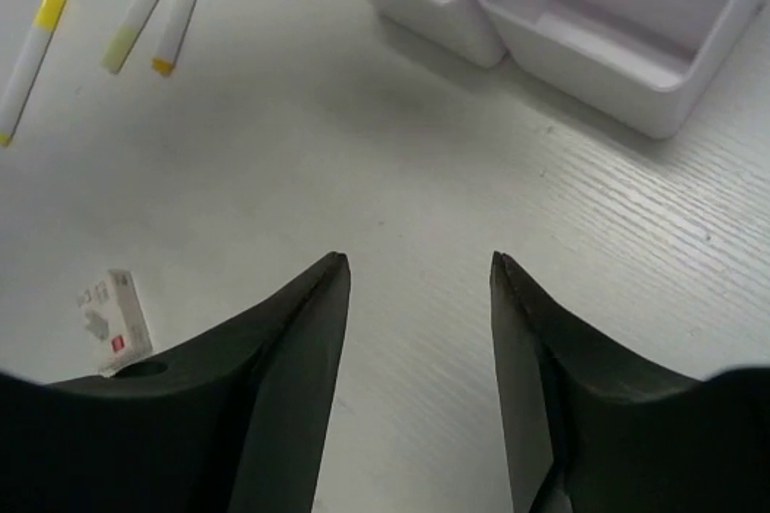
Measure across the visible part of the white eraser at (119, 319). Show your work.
True span ≈ 3.4 cm
Edge pixels: (86, 328), (143, 313)
Apparent span = sqrt((143 - 86)^2 + (328 - 313)^2) = 59 px
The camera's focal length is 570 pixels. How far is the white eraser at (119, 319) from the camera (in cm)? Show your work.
Distance from the camera = focal length * true span / apparent span = 570 * 3.4 / 59 = 32.8 cm
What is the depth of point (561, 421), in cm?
6.6
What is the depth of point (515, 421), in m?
0.105
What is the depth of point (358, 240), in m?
0.314
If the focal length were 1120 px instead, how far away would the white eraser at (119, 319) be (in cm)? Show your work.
Distance from the camera = focal length * true span / apparent span = 1120 * 3.4 / 59 = 64.5 cm
